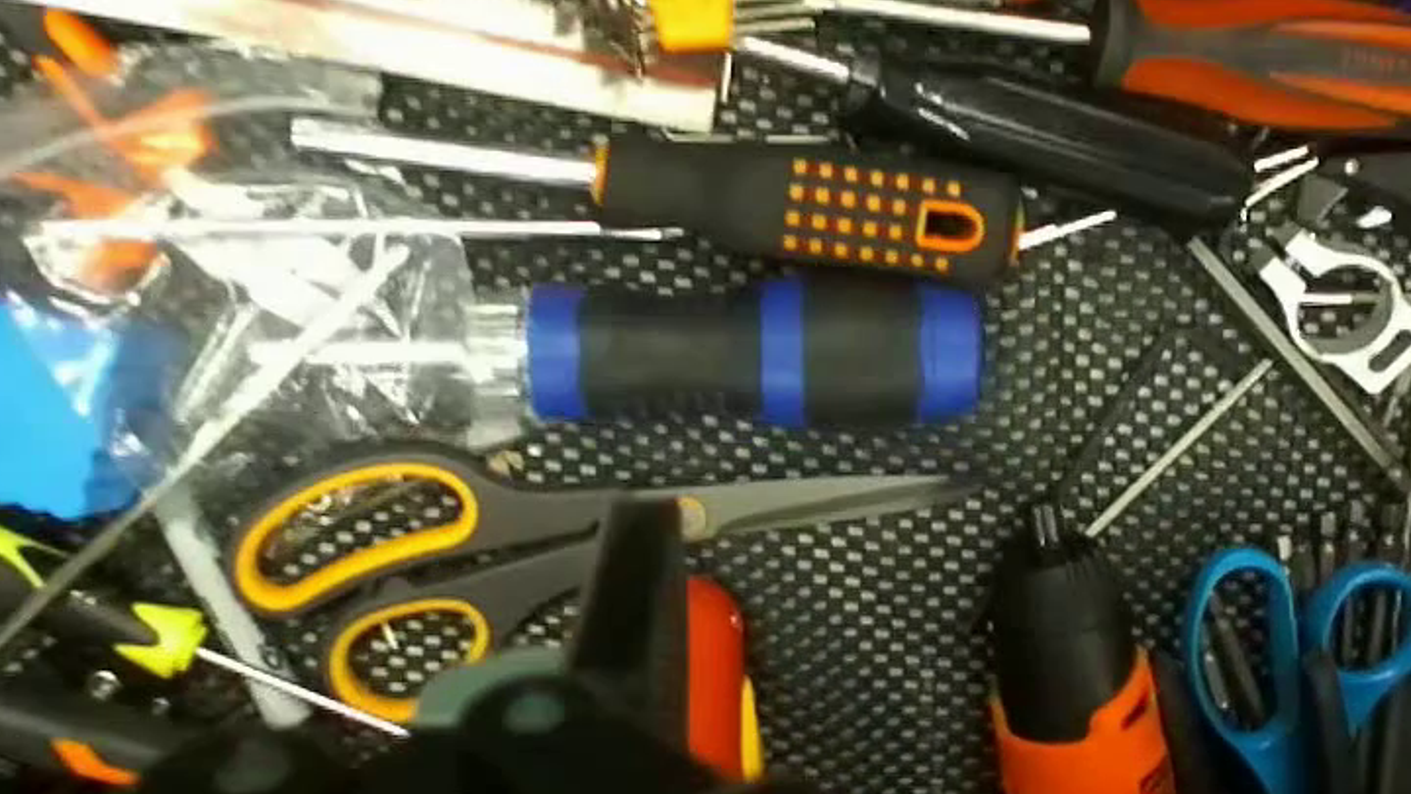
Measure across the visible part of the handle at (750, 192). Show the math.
True span: about 12.5 cm
Edges: (599, 169), (1018, 235)
Span in pixels = sqrt((1018 - 599)^2 + (235 - 169)^2) = 424 px
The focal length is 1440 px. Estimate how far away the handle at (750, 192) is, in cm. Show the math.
Depth = focal length * true span / span in pixels = 1440 * 12.5 / 424 = 42.5 cm
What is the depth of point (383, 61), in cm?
40.8
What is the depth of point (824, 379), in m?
0.441
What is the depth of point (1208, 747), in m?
0.520
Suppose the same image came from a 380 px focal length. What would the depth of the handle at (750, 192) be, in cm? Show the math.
Depth = focal length * true span / span in pixels = 380 * 12.5 / 424 = 11.2 cm
